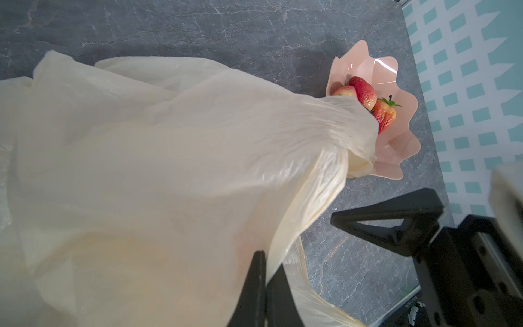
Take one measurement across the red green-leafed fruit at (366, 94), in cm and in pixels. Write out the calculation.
Physical size ≈ 6.9 cm
Endpoints: (352, 76), (374, 105)
Size in pixels = √((374 - 352)² + (105 - 76)²) = 36 px
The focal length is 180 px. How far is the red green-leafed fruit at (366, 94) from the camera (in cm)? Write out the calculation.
Depth = focal length · physical size / size in pixels = 180 · 6.9 / 36 = 34.5 cm
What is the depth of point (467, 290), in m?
0.128
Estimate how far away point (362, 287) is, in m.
0.364
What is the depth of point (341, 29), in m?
0.438
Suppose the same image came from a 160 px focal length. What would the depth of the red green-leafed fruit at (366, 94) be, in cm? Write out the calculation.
Depth = focal length · physical size / size in pixels = 160 · 6.9 / 36 = 30.7 cm
